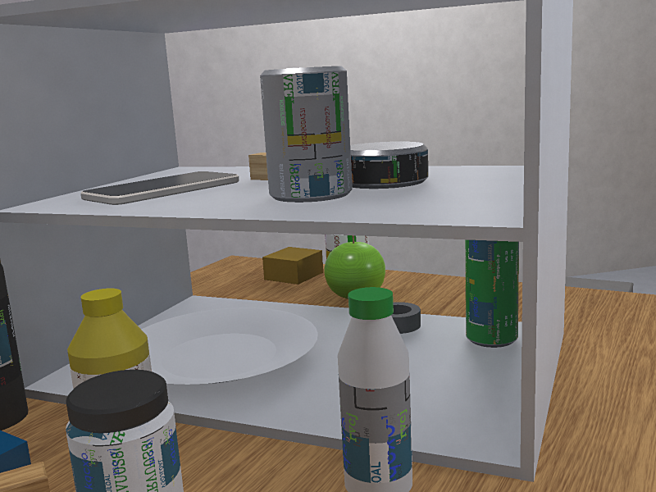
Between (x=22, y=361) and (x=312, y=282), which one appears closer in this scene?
(x=22, y=361)

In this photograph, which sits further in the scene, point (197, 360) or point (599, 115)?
point (599, 115)

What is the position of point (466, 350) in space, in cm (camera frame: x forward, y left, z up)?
(69.3, -14.0, -10.6)

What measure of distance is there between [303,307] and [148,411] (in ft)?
1.485

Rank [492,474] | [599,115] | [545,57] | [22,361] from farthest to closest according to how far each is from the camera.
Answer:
[599,115] → [22,361] → [492,474] → [545,57]

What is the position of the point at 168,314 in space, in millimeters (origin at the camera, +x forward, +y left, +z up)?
(855, 199, -85)

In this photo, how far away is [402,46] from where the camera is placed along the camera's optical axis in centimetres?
298.9

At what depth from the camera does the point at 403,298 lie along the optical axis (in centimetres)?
89.5

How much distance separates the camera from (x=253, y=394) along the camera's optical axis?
2.042ft

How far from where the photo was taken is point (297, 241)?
10.109ft

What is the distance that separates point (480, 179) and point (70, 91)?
1.386 ft

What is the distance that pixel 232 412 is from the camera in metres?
0.591

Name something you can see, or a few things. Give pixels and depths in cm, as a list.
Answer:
- plate (227, 343): 73.6 cm
- can (307, 133): 56.2 cm

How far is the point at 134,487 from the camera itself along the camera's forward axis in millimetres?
404

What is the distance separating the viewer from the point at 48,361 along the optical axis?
69.2 cm

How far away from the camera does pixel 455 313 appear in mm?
827

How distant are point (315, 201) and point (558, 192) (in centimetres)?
21.1

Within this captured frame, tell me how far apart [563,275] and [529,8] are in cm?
36.2
